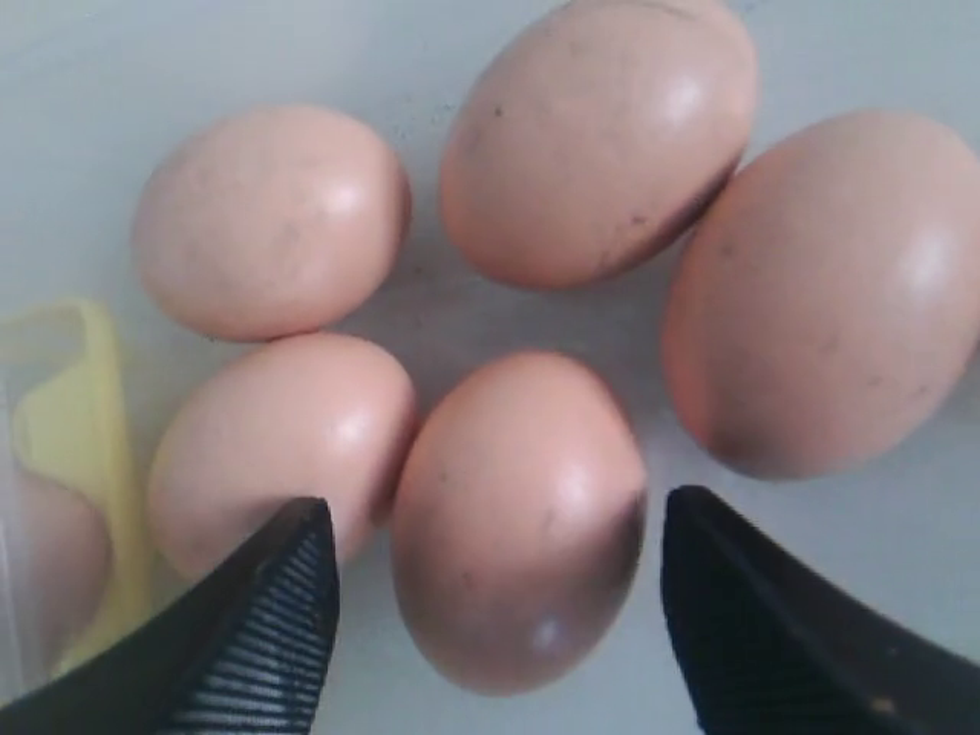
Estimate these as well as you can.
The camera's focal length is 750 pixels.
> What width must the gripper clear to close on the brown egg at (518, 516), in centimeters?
4cm.
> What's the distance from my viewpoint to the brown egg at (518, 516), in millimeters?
111mm.
